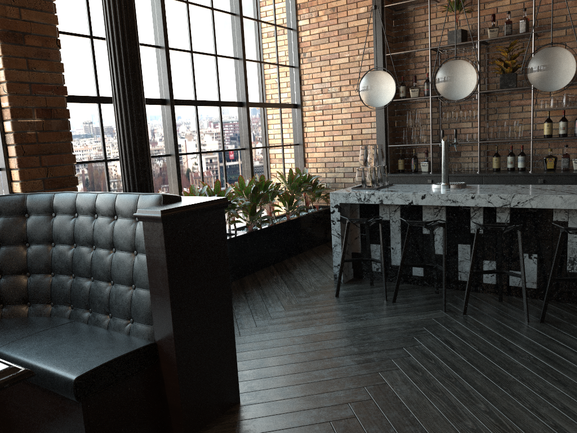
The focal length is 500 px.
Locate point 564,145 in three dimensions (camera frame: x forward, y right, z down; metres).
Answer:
(5.68, 3.14, -0.80)

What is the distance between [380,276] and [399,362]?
5.82ft

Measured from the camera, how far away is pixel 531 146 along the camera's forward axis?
18.2 feet

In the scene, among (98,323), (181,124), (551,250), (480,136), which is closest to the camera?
(98,323)

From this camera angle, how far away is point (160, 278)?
92.5 inches

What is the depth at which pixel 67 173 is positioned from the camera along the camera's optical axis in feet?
13.2

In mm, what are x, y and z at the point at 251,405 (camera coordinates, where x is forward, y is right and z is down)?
(2755, -203, 1039)

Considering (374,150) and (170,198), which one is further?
(374,150)

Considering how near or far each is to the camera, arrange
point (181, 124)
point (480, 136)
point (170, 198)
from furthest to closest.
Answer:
point (480, 136), point (181, 124), point (170, 198)

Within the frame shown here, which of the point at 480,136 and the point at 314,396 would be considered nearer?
the point at 314,396

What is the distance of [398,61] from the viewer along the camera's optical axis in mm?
6599

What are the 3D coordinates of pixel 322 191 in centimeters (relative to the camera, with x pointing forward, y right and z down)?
(652, 44, -32)

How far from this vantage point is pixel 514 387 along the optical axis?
278 cm

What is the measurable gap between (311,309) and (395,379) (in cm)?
137

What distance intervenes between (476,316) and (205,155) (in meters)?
3.30

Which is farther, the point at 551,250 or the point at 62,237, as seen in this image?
the point at 551,250

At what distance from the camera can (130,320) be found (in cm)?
257

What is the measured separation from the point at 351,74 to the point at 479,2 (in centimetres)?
172

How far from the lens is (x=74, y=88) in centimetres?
425

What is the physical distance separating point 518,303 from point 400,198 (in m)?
1.28

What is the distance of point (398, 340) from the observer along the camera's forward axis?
137 inches

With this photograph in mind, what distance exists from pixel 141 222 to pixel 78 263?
0.57m

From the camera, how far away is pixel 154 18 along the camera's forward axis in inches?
194
